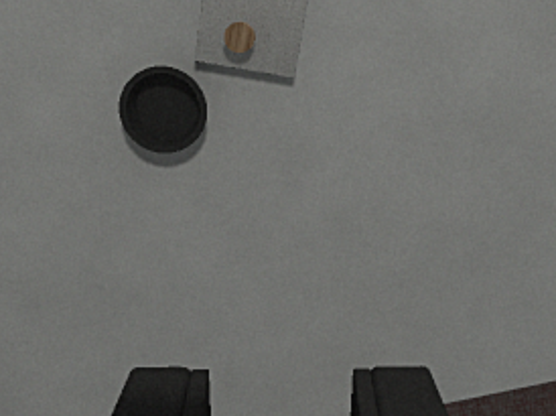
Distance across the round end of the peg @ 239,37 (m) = 0.019
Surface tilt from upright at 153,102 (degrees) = 90
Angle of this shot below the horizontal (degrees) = 72
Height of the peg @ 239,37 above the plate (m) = 0.012
